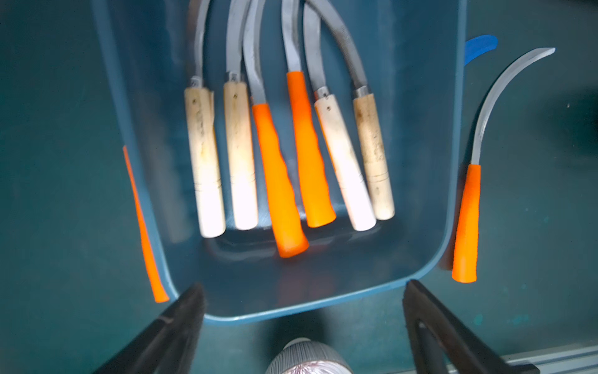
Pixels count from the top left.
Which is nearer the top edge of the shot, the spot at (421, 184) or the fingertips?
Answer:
the spot at (421, 184)
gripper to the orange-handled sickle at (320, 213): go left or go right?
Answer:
right
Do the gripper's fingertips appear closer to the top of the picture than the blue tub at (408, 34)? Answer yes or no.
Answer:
no
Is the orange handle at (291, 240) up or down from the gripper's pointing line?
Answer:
down
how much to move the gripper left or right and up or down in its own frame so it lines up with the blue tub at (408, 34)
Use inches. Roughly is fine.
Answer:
4 inches to the right / 4 inches up
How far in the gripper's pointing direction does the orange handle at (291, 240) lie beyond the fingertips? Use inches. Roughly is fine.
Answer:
~4 inches
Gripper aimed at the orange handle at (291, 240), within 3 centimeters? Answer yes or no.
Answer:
no
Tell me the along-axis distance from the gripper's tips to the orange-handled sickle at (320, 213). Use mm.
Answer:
~116 millimeters
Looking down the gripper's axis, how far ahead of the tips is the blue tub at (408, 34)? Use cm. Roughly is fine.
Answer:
~16 centimeters
